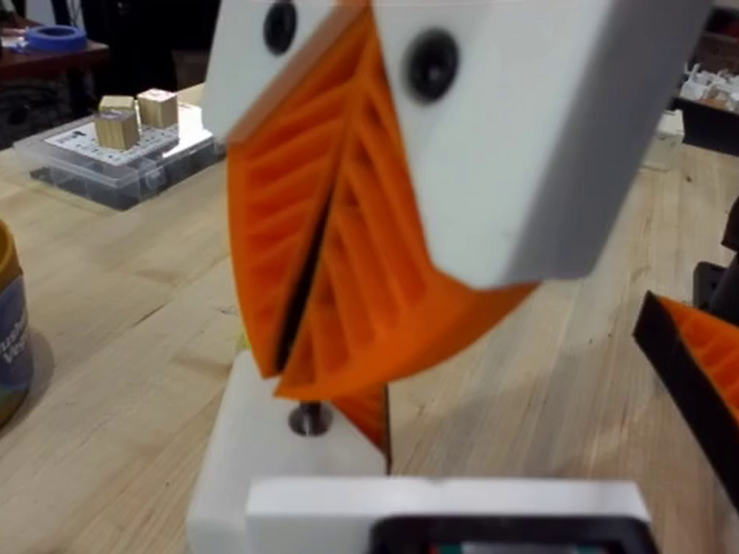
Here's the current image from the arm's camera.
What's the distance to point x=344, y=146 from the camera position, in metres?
approx. 0.122 metres
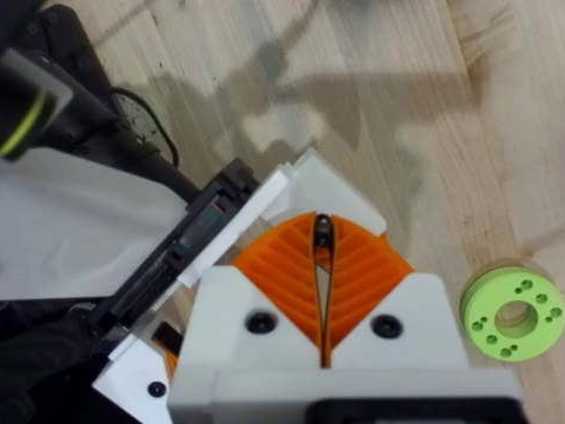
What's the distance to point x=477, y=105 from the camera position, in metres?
approx. 0.347 metres
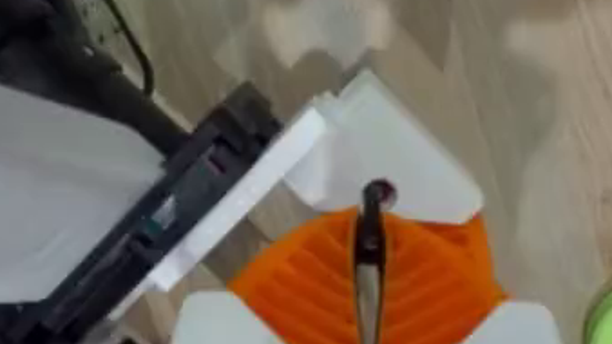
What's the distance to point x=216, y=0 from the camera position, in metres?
approx. 0.365 metres
